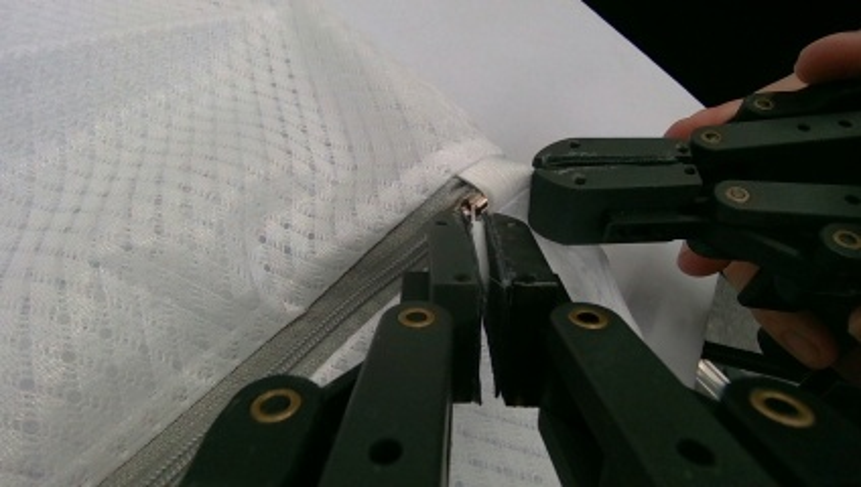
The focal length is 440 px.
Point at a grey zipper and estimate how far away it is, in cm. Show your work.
Position in the image: (297, 350)
Endpoints: (282, 330), (316, 368)
Apparent span = sqrt((316 - 282)**2 + (368 - 330)**2) = 51 px
Real span ~ 1.3 cm
Depth = focal length * real span / apparent span = 440 * 1.3 / 51 = 11.2 cm
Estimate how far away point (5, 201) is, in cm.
11.2
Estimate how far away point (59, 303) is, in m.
0.104
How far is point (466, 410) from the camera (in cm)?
13.0
